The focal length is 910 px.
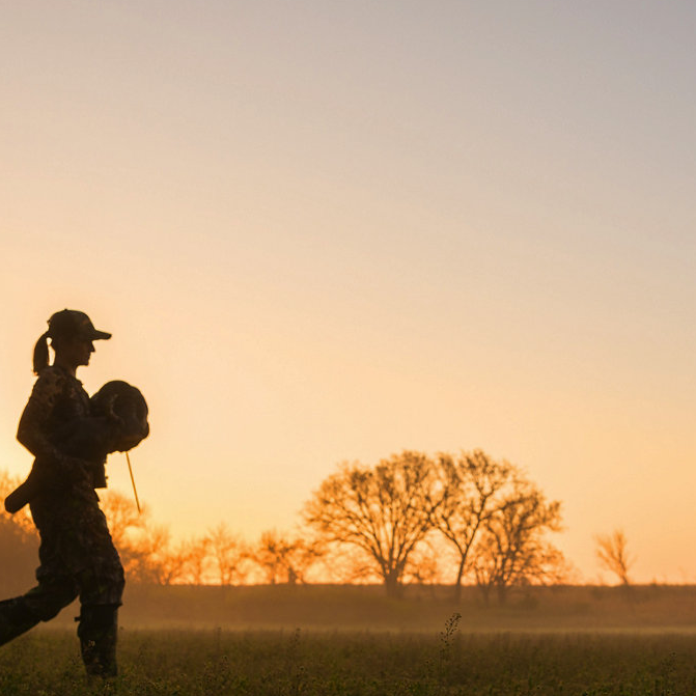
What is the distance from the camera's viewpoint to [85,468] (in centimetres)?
789

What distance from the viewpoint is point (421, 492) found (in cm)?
6355

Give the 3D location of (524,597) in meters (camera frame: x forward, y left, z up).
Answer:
(66.05, -12.66, -18.19)

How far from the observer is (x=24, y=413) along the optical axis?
800cm

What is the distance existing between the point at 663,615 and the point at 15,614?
5753 centimetres

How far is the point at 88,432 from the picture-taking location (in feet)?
26.0

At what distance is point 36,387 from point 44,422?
1.10 ft

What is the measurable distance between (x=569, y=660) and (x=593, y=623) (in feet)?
138

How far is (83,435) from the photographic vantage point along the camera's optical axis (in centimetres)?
793

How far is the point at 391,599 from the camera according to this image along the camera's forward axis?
57.1m

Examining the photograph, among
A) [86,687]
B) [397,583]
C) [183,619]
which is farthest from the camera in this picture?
[397,583]

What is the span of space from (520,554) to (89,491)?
2278 inches

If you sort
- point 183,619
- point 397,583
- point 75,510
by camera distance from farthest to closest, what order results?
point 397,583 → point 183,619 → point 75,510

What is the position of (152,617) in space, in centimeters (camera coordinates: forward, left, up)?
(5280, 1163, -1612)

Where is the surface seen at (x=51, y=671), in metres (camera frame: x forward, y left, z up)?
(7.91, 2.67, -2.92)

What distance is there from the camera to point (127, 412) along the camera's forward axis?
832 centimetres

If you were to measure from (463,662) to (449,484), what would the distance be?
54815mm

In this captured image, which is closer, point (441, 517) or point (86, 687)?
point (86, 687)

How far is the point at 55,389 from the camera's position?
26.7 ft

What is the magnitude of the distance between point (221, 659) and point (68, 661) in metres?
1.58

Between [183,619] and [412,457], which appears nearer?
[183,619]

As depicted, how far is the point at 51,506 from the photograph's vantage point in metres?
7.85
